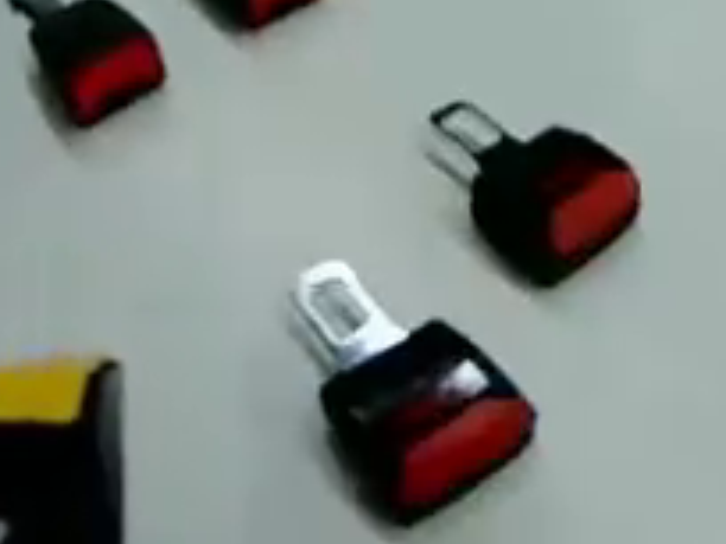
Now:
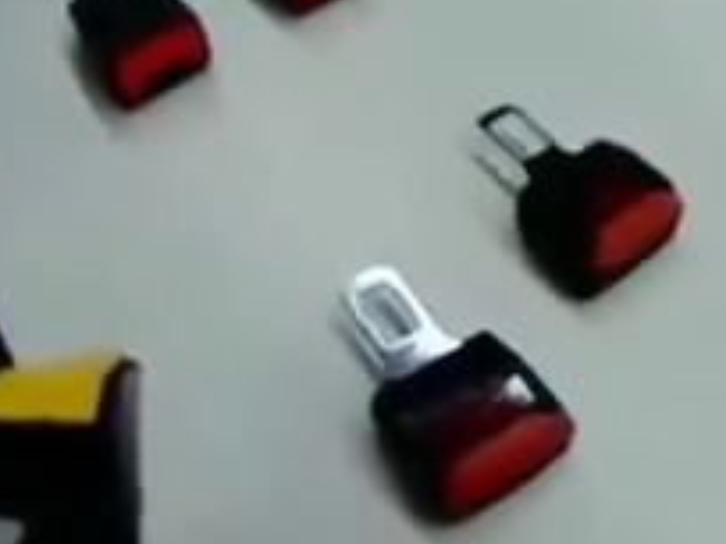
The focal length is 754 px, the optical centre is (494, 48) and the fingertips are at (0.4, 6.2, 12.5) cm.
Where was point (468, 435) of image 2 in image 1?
[421, 425]
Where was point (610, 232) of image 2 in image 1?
[566, 218]
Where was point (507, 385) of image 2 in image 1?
[459, 372]
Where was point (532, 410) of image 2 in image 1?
[487, 397]
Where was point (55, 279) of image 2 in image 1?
[13, 291]
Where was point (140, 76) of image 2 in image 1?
[96, 96]
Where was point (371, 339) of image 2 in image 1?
[322, 334]
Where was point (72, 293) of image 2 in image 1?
[30, 304]
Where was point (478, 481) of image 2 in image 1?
[434, 473]
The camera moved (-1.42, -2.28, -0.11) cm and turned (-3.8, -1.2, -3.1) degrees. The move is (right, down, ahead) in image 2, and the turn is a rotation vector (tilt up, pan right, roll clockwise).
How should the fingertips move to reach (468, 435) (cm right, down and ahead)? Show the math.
Match in image 1: (421, 425)
Lens distortion: too large to triangulate
Depth by eye ~ 19.8 cm
Right of the camera ~ -0.8 cm
Down from the camera ~ 11.2 cm
From the fingertips = (right, down, depth) - fingertips = (-0.8, 11.2, 19.8) - (0.4, 6.2, 12.5) = (-1.2, 5.0, 7.3) cm
Between the fingers? no
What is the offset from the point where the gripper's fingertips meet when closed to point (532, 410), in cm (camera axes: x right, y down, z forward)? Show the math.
Match in image 1: (487, 397)
Lens distortion: too large to triangulate
Depth by eye ~ 20.6 cm
Right of the camera ~ 1.1 cm
Down from the camera ~ 10.8 cm
From the fingertips = (right, down, depth) - fingertips = (1.1, 10.8, 20.6) - (0.4, 6.2, 12.5) = (0.7, 4.6, 8.1) cm
Between the fingers? no
